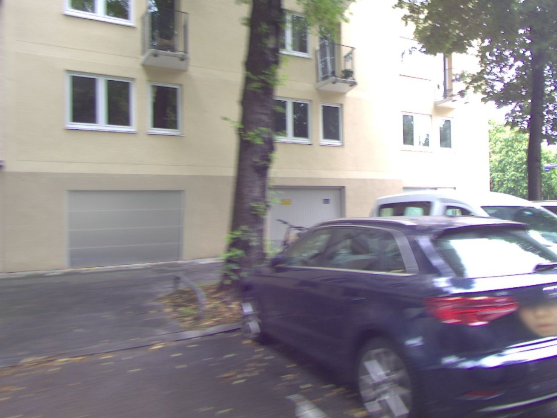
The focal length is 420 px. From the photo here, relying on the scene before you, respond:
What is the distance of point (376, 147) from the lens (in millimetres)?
15152

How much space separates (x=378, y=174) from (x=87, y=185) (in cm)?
940

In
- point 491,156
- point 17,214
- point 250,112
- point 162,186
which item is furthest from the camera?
point 491,156

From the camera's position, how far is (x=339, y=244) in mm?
3747

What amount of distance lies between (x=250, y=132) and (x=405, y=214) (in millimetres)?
4055

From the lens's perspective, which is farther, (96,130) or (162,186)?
(162,186)

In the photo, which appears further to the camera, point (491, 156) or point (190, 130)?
point (491, 156)

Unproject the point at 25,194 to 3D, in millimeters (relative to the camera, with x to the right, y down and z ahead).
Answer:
(-6066, -345, 10811)

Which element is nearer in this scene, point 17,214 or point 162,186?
point 17,214

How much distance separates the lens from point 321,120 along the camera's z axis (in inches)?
650

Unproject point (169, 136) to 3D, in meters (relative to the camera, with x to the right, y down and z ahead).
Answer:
(-3.04, -1.96, 12.13)

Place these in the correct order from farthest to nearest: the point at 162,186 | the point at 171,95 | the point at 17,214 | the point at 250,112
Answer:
1. the point at 171,95
2. the point at 162,186
3. the point at 17,214
4. the point at 250,112

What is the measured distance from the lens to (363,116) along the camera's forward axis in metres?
14.9

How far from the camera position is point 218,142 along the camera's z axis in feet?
41.7

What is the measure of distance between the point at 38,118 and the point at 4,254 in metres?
3.23

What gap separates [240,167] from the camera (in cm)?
696

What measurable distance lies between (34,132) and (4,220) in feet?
7.01

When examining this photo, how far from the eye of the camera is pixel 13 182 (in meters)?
10.7

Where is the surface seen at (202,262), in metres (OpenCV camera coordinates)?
(-1.91, 1.33, 11.09)

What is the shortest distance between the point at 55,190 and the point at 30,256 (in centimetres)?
162

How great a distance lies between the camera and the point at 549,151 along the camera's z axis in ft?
201

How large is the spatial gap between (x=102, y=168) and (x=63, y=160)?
2.86 feet

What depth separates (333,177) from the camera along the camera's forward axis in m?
14.4
